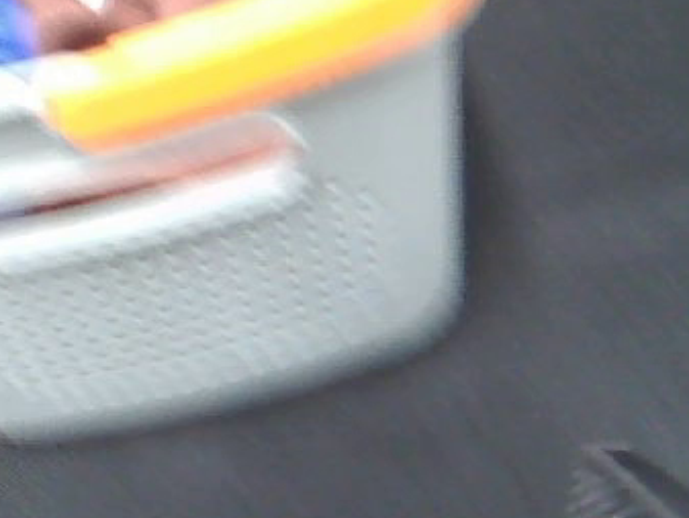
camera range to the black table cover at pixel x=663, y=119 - 20 in
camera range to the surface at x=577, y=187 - 19 in
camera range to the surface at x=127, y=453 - 17 in
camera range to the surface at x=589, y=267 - 18 in
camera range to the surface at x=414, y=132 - 14 in
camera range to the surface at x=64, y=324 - 14 in
